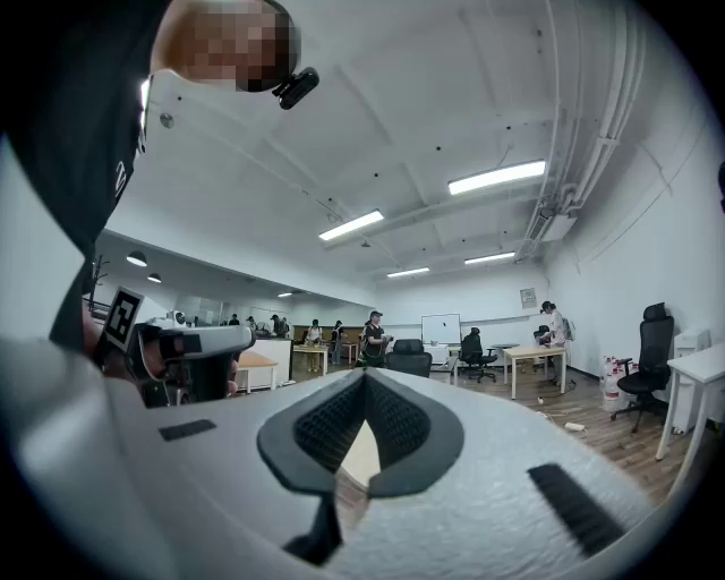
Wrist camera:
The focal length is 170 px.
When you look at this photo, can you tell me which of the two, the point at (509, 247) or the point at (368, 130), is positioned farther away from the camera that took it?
the point at (509, 247)
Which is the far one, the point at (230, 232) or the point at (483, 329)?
the point at (483, 329)
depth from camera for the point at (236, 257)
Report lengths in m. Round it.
2.9 metres
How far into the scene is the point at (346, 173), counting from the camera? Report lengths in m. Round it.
2.6 metres
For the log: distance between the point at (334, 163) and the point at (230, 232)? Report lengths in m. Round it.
2.4 metres
